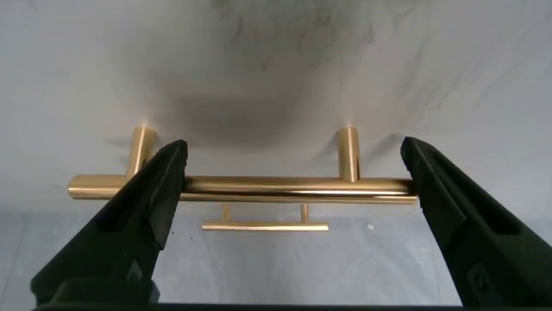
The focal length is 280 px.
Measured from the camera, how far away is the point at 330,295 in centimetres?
50.1

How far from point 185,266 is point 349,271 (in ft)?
0.991

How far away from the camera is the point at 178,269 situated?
1.705 ft

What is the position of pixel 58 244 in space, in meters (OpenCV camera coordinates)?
(-0.414, 0.173, 0.537)

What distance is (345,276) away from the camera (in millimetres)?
513

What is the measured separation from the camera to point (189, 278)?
0.515m

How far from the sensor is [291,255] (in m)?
0.525

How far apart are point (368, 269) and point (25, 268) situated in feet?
2.106

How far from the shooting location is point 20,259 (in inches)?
21.03

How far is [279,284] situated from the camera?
1.671ft

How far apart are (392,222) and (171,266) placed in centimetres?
42.3

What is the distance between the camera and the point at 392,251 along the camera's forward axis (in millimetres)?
525

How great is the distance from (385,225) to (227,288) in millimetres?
317

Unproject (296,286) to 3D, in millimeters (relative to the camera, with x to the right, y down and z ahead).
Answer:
(39, 237, 508)

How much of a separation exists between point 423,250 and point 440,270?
0.042m

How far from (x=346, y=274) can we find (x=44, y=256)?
0.569 m

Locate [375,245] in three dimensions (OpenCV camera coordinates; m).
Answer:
(0.190, 0.171, 0.528)

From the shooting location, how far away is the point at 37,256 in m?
0.534
